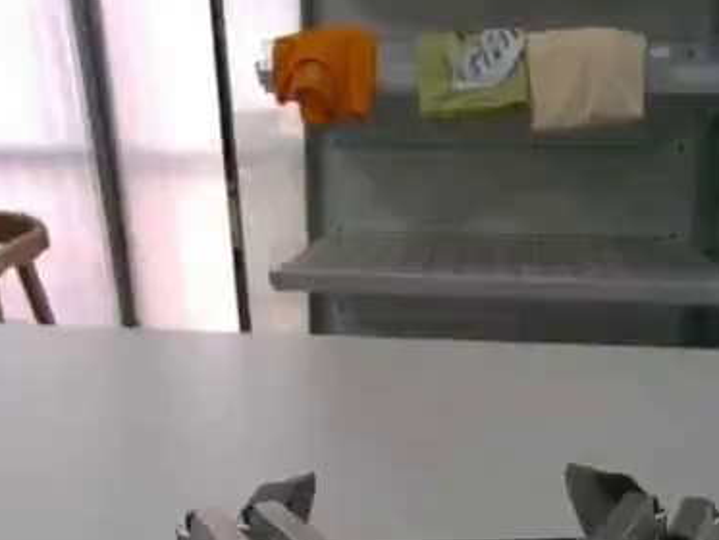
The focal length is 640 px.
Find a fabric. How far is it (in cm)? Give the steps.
Position in the image: (586, 62)
Endpoints: (531, 80), (644, 80)
Size in pixels = 644 − 531 = 113 px
Actual size ≈ 18.8 cm
Distance = focal length × actual size / size in pixels = 640 × 18.8 / 113 = 106.5 cm
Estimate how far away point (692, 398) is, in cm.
54.2
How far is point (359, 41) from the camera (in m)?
1.096
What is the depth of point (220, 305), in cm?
194.1
